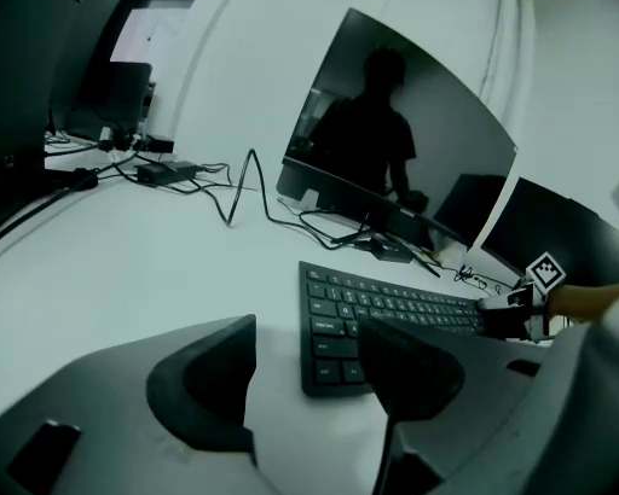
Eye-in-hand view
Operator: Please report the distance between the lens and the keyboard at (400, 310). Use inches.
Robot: 8.0 inches
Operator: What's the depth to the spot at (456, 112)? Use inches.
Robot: 11.3 inches
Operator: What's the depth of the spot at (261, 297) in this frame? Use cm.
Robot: 17.3 centimeters
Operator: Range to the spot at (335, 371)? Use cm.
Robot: 12.1 centimeters
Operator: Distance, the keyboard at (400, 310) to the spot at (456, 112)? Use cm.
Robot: 45.3 centimeters
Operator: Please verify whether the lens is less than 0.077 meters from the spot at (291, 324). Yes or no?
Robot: no
